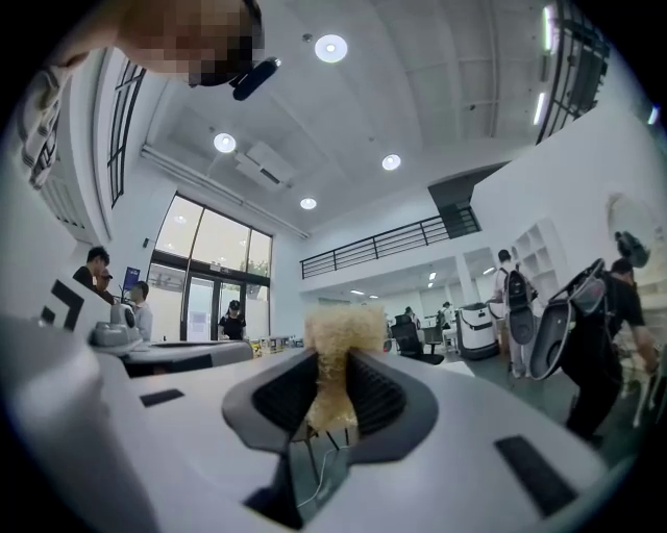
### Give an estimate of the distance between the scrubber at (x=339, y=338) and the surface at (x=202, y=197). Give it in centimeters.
~515.8 centimeters

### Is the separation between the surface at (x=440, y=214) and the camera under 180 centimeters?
no

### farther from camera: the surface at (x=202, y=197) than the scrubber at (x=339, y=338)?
yes

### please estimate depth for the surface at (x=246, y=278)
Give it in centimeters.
~439.4 centimeters

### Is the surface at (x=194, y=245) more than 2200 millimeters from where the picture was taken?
yes

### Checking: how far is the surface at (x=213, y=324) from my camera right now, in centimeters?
~330.9 centimeters

